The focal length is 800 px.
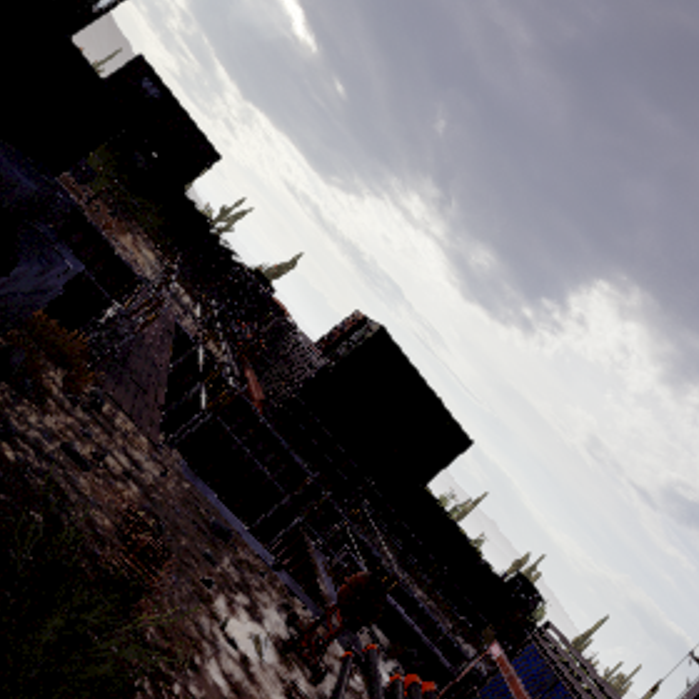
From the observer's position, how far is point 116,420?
1085 cm

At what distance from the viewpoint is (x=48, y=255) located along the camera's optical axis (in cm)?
805

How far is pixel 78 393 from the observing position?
10014 mm

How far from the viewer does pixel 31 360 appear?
31.0ft

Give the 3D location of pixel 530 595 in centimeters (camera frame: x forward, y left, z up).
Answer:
(3779, -877, -1164)

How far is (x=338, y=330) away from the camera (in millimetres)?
34595

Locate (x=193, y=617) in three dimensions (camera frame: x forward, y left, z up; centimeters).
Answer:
(816, 147, -260)

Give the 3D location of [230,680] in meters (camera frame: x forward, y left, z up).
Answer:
(7.84, 1.06, -3.09)

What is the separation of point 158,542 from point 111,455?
56.1 inches

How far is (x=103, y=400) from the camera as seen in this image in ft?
35.5

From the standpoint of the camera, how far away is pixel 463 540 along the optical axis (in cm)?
3358

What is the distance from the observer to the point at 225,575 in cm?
1006

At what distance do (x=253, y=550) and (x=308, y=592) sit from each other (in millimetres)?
1744

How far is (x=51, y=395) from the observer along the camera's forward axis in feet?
30.5

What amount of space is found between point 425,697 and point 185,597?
17.7 feet
